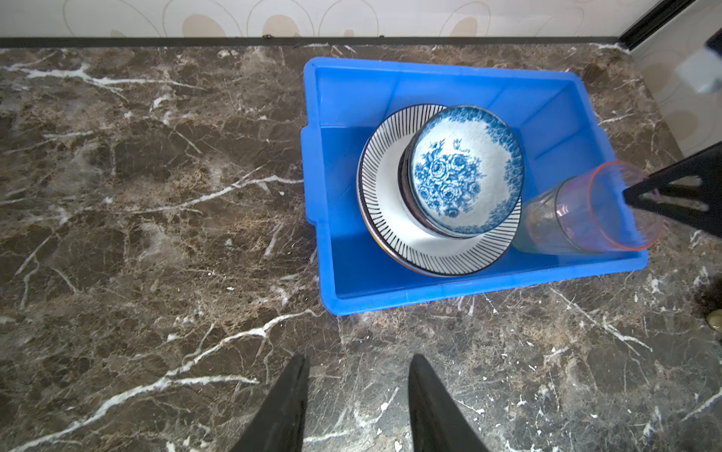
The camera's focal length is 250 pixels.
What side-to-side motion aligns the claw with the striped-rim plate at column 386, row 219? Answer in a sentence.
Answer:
Measured left/right from the fingertips, the striped-rim plate at column 386, row 219 sits 0.037 m right.
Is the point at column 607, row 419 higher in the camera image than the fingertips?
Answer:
No.
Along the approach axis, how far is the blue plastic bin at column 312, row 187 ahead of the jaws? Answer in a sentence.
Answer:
The axial distance from the jaws to the blue plastic bin at column 312, row 187 is 0.159 m.
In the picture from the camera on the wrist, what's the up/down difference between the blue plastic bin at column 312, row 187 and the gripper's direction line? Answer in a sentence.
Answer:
Measured in the wrist cam image, the blue plastic bin at column 312, row 187's vertical distance from the end effector's aim line is 0.013 m up.
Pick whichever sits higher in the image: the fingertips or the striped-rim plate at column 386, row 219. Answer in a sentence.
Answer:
In the image, the striped-rim plate at column 386, row 219 appears higher than the fingertips.
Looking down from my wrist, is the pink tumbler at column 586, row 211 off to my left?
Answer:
No
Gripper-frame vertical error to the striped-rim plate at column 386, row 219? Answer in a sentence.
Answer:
For the arm to point straight at the striped-rim plate at column 386, row 219, its up/down shift in the tool frame is 0.039 m down.
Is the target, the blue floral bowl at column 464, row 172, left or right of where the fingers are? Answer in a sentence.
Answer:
Compared with the jaws, the blue floral bowl at column 464, row 172 is off to the right.
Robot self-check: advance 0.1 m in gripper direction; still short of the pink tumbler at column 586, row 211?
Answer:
Yes
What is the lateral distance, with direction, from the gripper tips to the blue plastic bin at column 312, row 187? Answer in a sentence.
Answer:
Lining my fingers up with the blue plastic bin at column 312, row 187 takes a sideways move of 0.038 m left.
